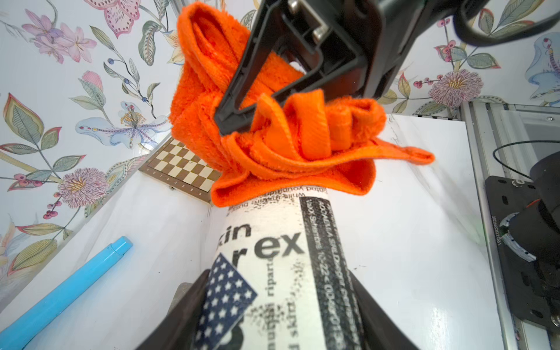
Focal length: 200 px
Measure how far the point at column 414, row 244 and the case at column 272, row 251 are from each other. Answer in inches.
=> 12.5 in.
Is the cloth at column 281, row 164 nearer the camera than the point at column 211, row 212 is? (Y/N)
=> Y.
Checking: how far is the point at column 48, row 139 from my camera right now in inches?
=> 15.4 in.
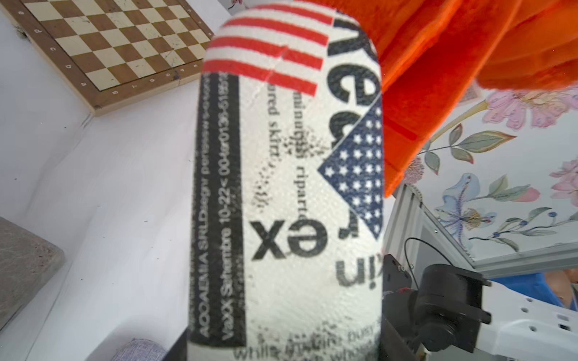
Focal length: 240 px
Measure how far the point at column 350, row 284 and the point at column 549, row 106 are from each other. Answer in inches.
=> 22.0 in.
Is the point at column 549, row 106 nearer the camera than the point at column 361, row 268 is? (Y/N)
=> N.
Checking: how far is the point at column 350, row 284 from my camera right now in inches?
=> 2.5 in.
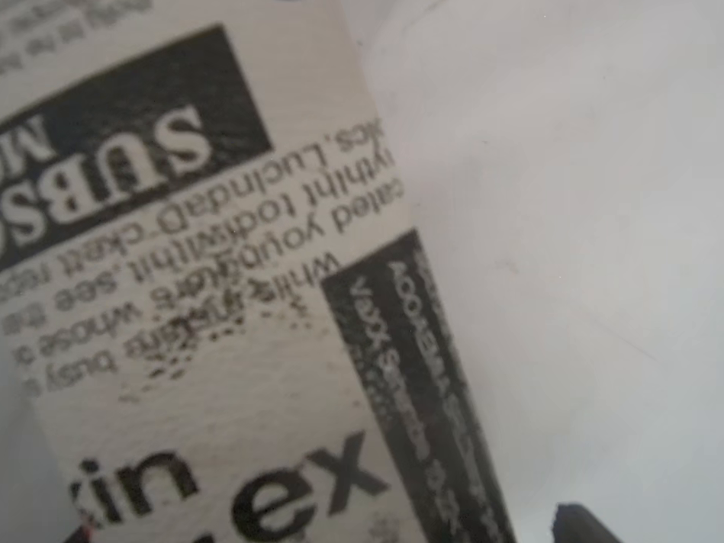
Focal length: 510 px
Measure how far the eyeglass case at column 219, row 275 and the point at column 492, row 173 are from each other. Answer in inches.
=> 2.8 in.
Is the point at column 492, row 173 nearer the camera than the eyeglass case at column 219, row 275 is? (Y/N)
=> N.
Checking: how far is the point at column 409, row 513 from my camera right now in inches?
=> 2.6 in.
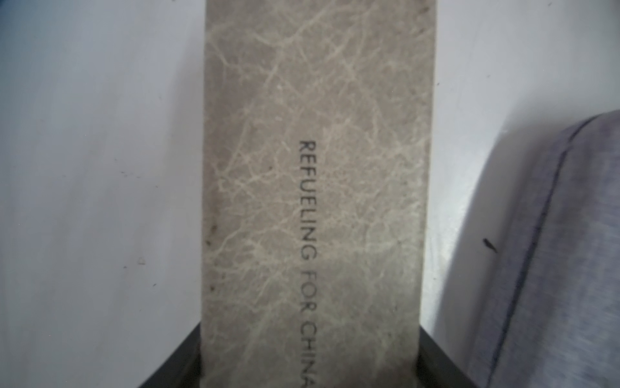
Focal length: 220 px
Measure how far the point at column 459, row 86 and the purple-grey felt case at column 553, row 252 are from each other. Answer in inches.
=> 3.2 in.
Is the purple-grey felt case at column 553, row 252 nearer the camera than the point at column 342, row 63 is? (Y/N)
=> N.
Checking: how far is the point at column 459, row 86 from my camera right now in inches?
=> 4.4 in.
